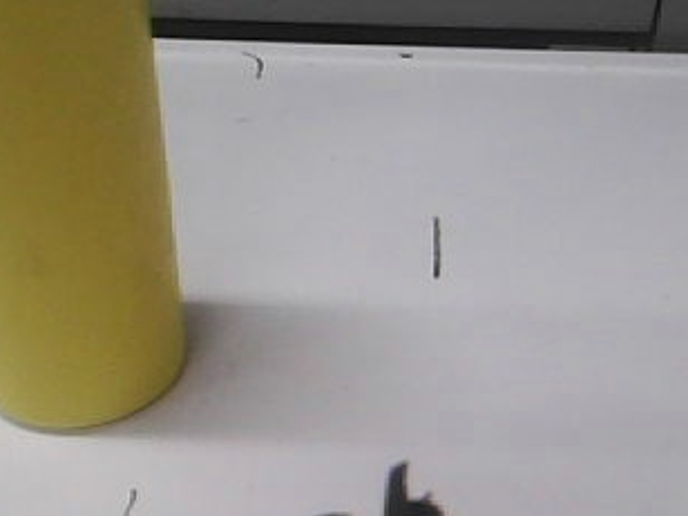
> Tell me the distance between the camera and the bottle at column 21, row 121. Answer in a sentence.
I'd estimate 25.7 cm.
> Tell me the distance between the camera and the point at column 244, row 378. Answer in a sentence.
I'd estimate 34.0 cm.
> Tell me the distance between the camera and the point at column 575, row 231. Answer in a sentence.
I'd estimate 40.7 cm.
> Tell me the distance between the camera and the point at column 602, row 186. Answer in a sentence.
I'd estimate 43.1 cm.
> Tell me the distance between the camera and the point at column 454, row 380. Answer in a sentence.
I'd estimate 34.0 cm.
